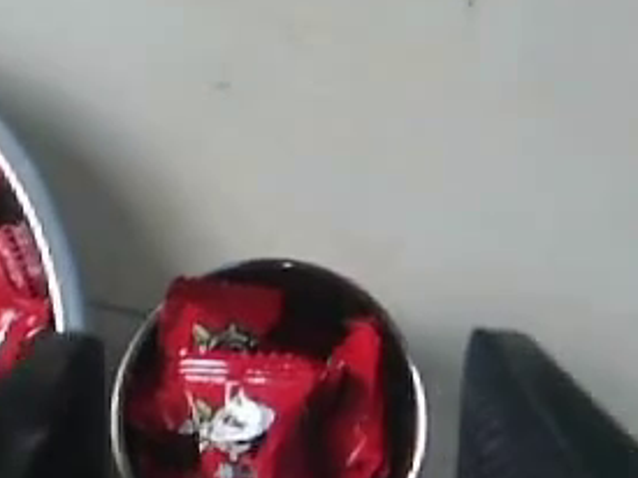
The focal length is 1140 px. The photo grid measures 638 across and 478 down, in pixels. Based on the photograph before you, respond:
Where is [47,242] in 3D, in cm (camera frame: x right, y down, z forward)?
(-6.9, 0.1, 29.2)

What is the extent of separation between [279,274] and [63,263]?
0.223 feet

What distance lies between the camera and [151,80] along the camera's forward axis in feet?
1.131

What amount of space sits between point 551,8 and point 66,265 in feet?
0.557

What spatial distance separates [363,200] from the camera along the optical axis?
1.109 feet

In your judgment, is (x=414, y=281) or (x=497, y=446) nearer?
(x=497, y=446)

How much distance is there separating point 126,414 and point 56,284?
53mm

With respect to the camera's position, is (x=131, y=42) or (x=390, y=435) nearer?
(x=390, y=435)

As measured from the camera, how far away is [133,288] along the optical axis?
33.0 centimetres

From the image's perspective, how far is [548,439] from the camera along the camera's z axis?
0.095 meters

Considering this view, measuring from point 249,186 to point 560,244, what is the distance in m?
0.092

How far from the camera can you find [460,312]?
1.088 ft

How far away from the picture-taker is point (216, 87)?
345 mm

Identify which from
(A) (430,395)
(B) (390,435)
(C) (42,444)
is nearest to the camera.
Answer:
(C) (42,444)

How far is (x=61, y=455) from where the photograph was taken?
97mm

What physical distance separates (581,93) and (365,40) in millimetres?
68

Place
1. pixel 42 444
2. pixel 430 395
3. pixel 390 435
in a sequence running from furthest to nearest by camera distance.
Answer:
pixel 430 395 → pixel 390 435 → pixel 42 444

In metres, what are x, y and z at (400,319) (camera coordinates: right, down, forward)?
(0.023, 0.022, 0.330)

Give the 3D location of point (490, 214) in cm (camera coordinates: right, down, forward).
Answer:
(5.0, -0.7, 33.8)

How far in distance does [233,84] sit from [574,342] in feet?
0.409

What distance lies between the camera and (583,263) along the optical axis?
1.102ft

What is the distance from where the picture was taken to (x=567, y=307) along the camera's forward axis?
0.333 metres

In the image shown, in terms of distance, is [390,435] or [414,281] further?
[414,281]
